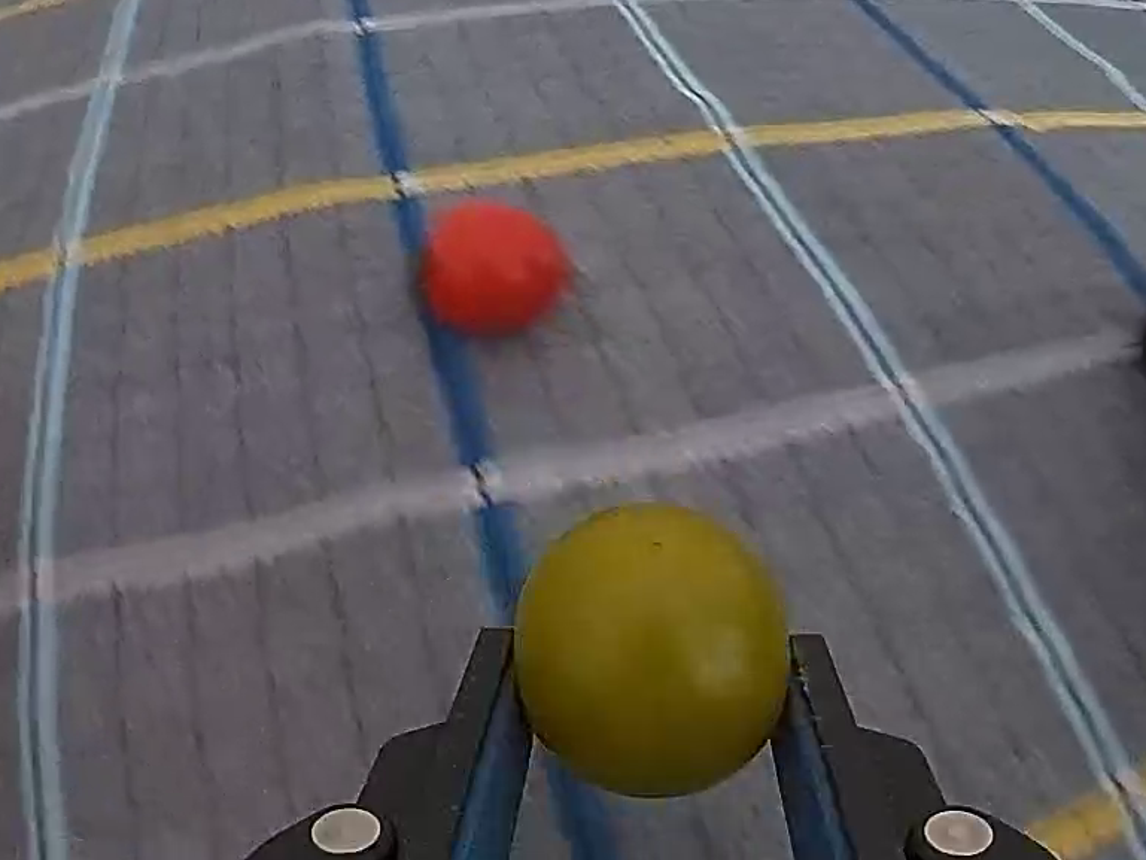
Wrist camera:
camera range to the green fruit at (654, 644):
96 mm
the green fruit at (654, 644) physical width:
31 mm
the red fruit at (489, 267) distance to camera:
201 mm
